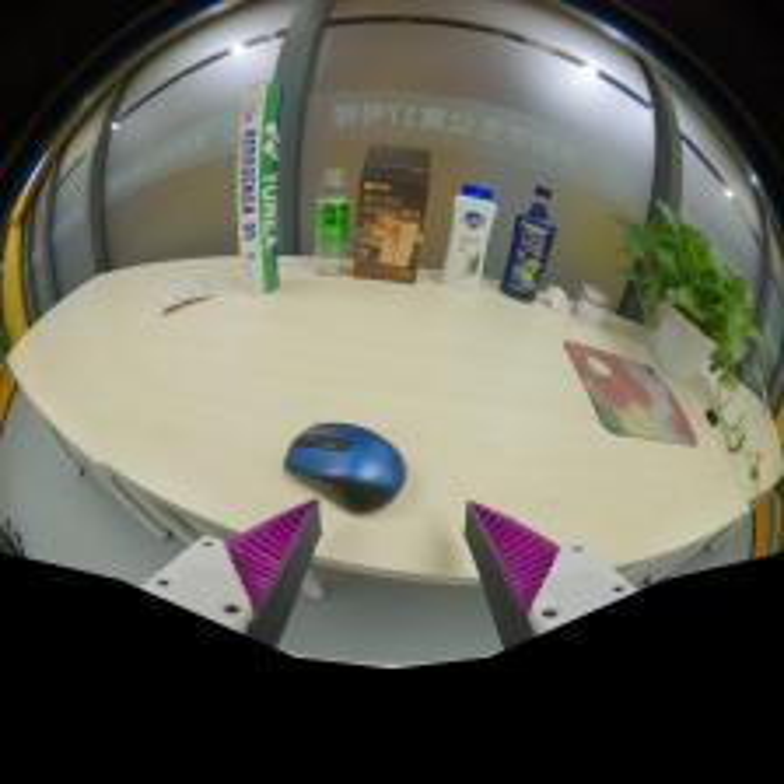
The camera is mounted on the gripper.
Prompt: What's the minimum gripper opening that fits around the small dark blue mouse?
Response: 5.3 centimeters.

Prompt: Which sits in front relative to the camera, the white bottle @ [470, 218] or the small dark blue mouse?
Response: The small dark blue mouse.

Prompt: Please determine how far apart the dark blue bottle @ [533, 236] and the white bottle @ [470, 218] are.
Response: 12.2 centimeters.

